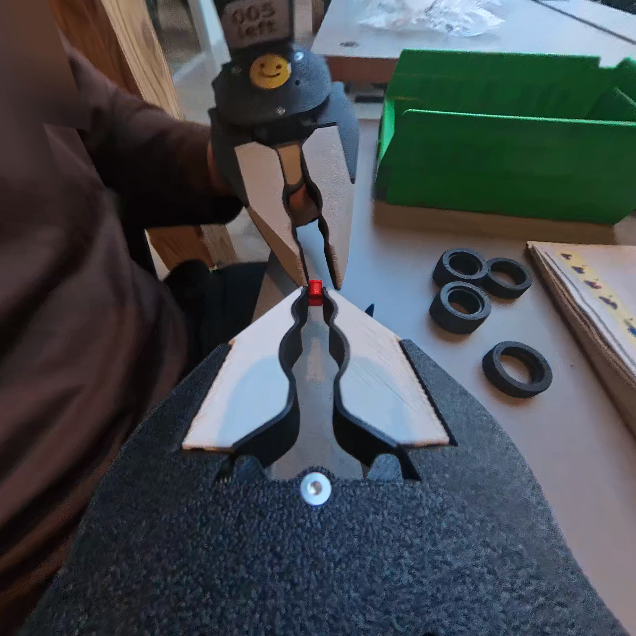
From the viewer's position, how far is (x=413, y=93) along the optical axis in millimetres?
389

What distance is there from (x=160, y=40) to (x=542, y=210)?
16.703ft

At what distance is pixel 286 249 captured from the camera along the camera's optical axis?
157mm

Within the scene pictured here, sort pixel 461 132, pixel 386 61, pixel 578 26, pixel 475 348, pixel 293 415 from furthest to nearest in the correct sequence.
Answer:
1. pixel 578 26
2. pixel 386 61
3. pixel 461 132
4. pixel 475 348
5. pixel 293 415

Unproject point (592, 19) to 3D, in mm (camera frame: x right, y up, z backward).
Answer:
(651, 708, -632)

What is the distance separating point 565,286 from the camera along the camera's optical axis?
240 mm

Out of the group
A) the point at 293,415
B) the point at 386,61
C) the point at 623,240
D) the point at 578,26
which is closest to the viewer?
the point at 293,415

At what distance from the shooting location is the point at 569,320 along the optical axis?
23.4cm

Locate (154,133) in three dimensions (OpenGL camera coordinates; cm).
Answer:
(-18.6, 20.9, -30.3)

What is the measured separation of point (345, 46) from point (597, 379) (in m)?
0.59

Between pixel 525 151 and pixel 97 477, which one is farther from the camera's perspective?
pixel 525 151

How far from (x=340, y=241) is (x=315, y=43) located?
529mm

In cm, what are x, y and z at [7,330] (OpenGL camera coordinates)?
(-19.0, -0.8, -16.3)

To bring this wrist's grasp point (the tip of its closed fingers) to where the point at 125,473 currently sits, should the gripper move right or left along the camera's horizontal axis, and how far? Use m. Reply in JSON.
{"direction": "left", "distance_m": 0.041}

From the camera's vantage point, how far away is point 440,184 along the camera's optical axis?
30.2cm

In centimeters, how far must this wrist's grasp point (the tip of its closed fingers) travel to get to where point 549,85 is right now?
47.7

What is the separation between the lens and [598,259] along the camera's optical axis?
26.7cm

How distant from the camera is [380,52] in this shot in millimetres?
433

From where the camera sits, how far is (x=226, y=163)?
0.16 m

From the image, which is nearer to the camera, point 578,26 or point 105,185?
point 105,185

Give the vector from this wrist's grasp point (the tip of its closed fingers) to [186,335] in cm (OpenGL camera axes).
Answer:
(-14.1, -3.2, -13.5)

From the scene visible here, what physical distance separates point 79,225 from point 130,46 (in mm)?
558

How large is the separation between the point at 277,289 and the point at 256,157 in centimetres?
12.0

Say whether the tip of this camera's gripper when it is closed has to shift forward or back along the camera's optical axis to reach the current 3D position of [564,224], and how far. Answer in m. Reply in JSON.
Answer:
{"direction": "forward", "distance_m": 0.161}

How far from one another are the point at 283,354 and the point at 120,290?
22.5cm

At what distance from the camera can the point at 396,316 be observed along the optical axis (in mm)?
243
